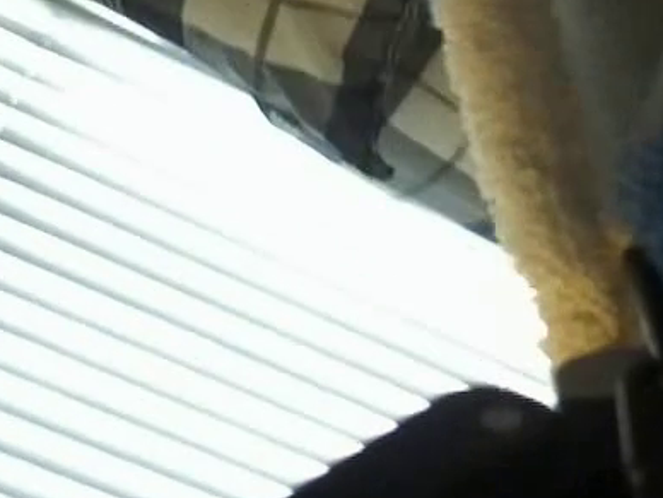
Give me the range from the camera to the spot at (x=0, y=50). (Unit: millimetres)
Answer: The spot at (x=0, y=50) sits about 1594 mm away.
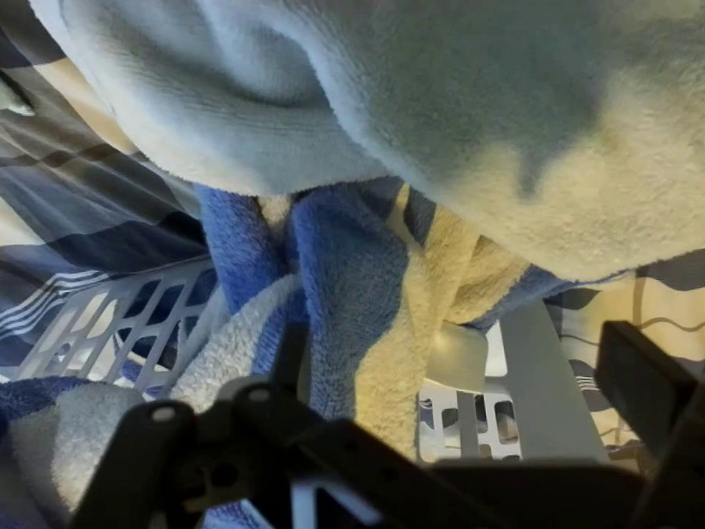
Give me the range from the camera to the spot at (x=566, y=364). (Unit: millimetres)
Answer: The spot at (x=566, y=364) sits about 364 mm away.
